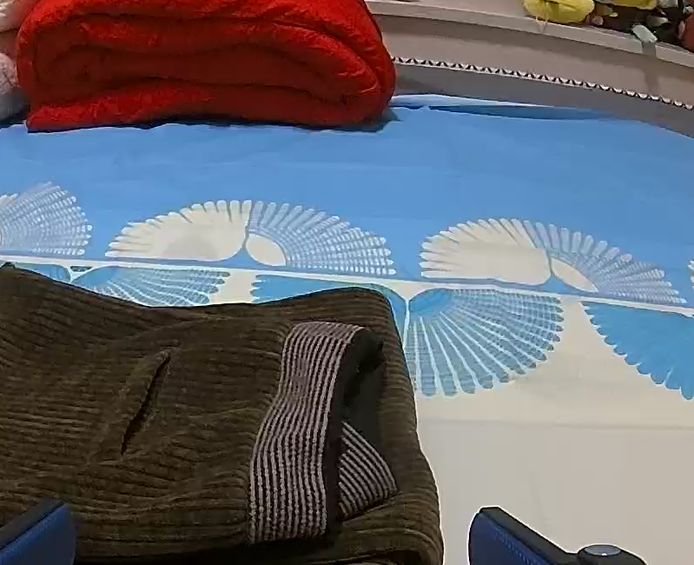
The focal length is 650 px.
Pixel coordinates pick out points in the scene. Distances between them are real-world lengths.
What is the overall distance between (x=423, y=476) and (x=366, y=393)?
63 mm

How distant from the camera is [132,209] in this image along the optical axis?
2.315ft

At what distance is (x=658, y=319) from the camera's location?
0.577 m

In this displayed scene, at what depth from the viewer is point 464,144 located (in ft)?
3.166

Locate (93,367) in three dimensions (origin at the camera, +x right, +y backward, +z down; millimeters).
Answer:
(-156, -378, 51)

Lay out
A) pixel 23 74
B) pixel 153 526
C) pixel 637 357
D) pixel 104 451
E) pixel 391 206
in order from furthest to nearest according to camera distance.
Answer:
pixel 23 74
pixel 391 206
pixel 637 357
pixel 104 451
pixel 153 526

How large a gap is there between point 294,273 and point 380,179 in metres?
0.264

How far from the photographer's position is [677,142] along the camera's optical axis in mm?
1121

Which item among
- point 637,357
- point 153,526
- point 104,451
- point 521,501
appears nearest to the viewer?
point 153,526

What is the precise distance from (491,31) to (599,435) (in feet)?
3.882

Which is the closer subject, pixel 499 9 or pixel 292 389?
pixel 292 389

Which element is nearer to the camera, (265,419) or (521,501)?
(265,419)

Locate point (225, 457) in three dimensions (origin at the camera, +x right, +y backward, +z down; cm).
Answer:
(-5.7, -29.5, 8.2)

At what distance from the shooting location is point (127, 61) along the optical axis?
911 millimetres

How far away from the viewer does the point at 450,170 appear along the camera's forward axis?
86.2 cm

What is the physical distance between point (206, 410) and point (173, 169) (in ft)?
1.762

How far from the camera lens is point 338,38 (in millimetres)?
909

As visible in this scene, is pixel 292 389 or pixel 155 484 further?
pixel 292 389

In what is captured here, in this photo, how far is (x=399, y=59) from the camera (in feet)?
4.665

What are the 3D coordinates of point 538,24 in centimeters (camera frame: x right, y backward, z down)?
(44.5, -137.0, -59.4)

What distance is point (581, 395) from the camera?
470mm
